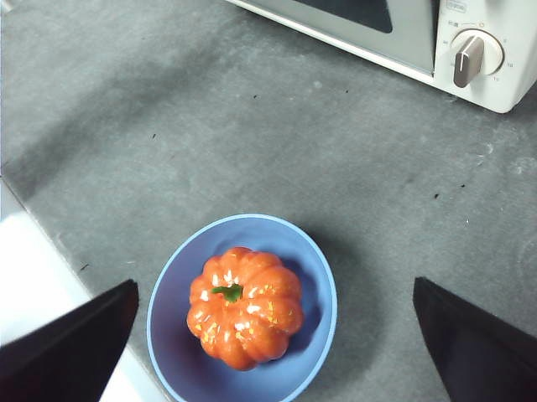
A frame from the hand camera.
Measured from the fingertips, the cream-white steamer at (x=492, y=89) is 24.3 cm away.
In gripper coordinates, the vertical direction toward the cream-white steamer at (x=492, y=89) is up.
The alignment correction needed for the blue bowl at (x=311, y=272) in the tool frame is 2.7 cm right and 8.4 cm down.
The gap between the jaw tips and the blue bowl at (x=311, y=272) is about 17.0 cm.
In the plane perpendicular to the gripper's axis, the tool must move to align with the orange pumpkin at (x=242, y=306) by 2.2 cm left and 8.5 cm down.
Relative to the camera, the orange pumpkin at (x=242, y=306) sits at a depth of 25.1 cm.
